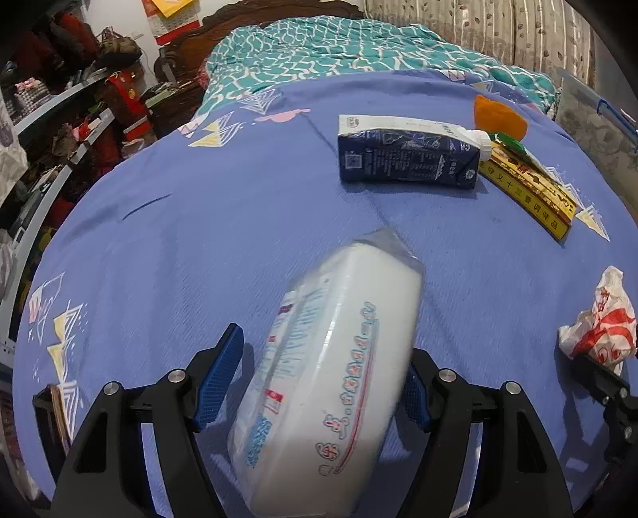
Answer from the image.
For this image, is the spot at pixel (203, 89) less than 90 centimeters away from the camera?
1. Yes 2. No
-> 2
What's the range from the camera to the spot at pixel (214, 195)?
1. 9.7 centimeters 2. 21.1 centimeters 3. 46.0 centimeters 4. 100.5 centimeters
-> 2
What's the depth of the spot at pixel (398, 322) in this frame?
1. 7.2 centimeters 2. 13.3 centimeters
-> 1
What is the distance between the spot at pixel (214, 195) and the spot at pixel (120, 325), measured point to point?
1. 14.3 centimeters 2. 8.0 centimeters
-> 1
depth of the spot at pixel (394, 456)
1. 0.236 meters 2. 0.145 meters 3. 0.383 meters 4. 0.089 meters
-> 4
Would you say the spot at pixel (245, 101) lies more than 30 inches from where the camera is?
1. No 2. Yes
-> 1
